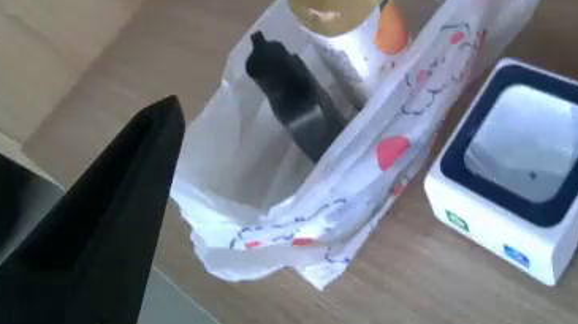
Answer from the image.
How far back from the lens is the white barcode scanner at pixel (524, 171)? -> 295 mm.
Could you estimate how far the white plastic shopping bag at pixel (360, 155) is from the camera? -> 342 mm.
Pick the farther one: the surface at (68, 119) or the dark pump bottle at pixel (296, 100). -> The surface at (68, 119).
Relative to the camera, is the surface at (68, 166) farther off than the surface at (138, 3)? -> No.
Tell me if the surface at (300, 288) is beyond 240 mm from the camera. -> Yes.
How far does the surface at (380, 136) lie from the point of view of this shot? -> 343 mm.
